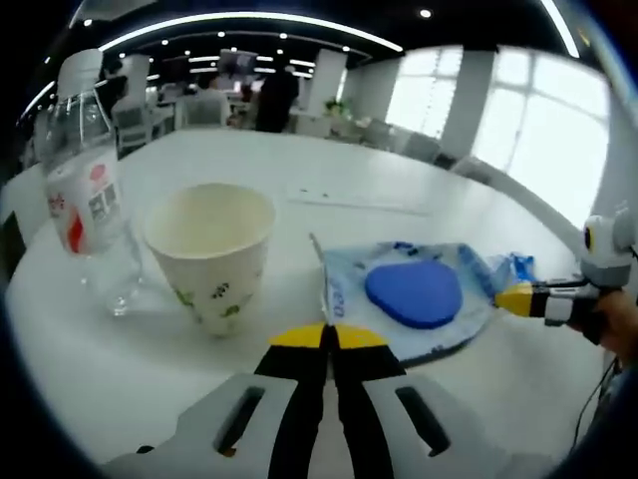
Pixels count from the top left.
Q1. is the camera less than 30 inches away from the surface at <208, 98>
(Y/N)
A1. N

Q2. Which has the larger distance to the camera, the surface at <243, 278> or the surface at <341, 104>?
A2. the surface at <341, 104>

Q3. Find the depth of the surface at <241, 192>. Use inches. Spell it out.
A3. five inches

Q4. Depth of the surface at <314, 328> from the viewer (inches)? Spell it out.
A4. four inches

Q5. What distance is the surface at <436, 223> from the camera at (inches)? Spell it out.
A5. fourteen inches

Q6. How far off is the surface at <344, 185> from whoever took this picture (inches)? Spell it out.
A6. fifteen inches

